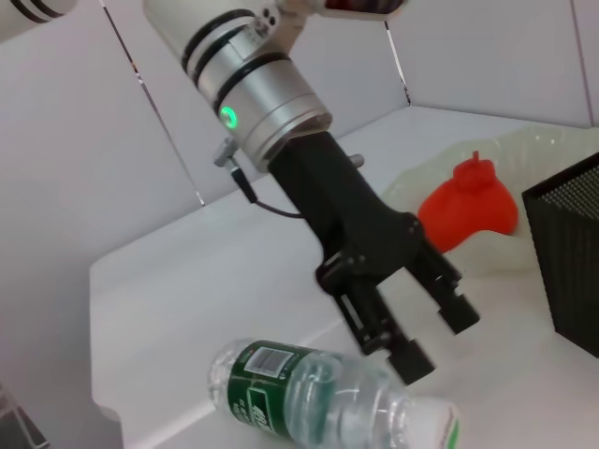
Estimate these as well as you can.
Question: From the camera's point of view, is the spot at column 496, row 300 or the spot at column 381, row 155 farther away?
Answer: the spot at column 381, row 155

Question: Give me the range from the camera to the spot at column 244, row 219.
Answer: roughly 0.824 m

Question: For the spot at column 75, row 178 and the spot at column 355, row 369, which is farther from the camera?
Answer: the spot at column 75, row 178

